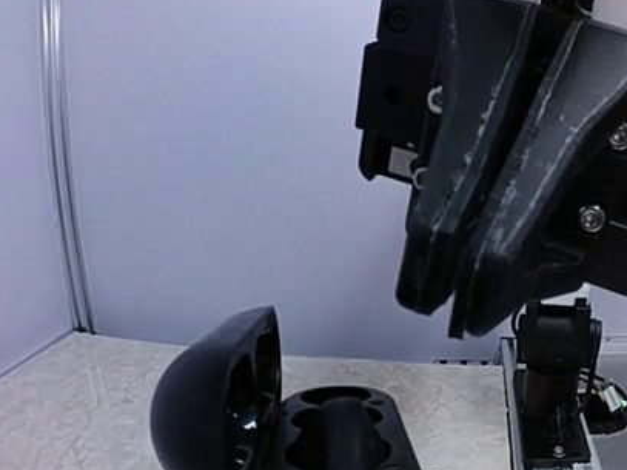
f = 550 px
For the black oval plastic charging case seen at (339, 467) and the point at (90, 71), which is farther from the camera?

The point at (90, 71).

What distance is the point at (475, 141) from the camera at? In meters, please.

0.084 meters.

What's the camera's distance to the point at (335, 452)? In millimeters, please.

85 millimeters.

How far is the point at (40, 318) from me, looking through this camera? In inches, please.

34.0 inches.

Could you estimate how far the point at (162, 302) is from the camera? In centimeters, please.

91.2 centimeters.

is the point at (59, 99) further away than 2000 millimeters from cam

Nope.

